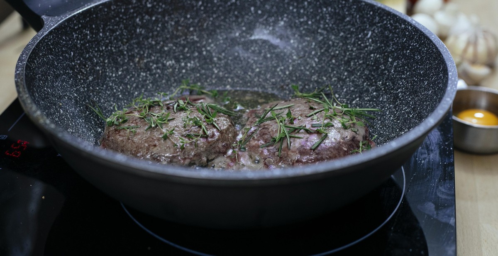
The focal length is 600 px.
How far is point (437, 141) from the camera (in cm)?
42.3
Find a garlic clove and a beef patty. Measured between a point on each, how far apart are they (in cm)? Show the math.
Garlic clove: pixel (473, 72), depth ~ 55.1 cm
Beef patty: pixel (295, 136), depth ~ 39.2 cm
Difference in the image plane ~ 18.5 cm
Depth difference = 55.1 - 39.2 = 15.9 cm
Straight-line distance = sqrt(difference in the image plane**2 + depth difference**2) = sqrt(18.5**2 + 15.9**2) = 24.4 cm
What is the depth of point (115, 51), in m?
0.468
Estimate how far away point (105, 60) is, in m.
0.462
